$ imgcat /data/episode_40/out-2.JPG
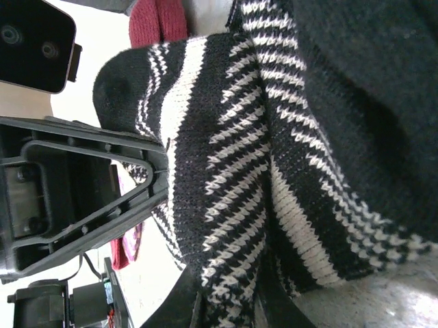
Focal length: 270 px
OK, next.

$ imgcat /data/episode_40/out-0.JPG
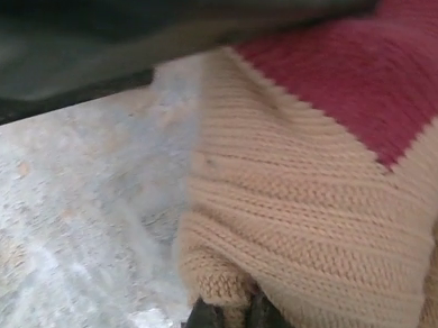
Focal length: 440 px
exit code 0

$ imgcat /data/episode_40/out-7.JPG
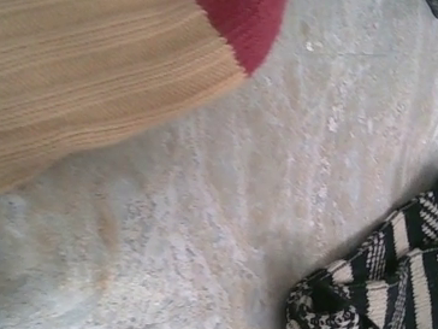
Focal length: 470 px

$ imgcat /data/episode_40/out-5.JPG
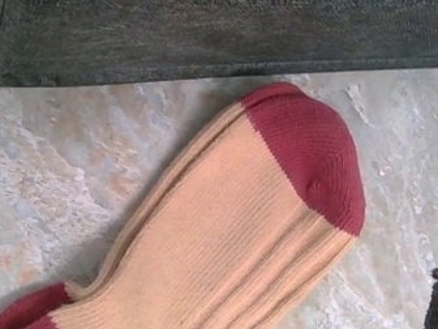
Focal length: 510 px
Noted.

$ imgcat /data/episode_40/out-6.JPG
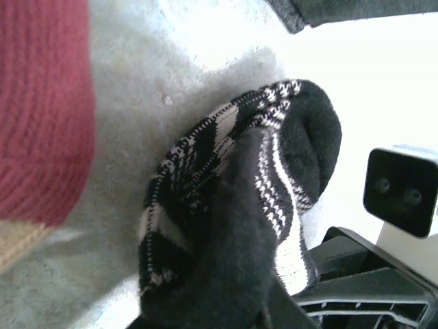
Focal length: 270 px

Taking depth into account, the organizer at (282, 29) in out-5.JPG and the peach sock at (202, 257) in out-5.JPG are four inches apart.
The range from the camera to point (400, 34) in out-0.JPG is three inches.
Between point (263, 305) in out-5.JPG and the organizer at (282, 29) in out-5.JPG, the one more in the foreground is the organizer at (282, 29) in out-5.JPG.
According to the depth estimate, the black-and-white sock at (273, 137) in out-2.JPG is three inches from the camera.
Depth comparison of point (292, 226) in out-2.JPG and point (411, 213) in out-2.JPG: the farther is point (292, 226) in out-2.JPG.
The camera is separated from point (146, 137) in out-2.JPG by four inches.
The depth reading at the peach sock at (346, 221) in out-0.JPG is three inches.
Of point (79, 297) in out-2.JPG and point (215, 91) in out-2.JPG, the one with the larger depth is point (79, 297) in out-2.JPG.
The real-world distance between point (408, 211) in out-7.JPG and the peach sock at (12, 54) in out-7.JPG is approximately seven inches.
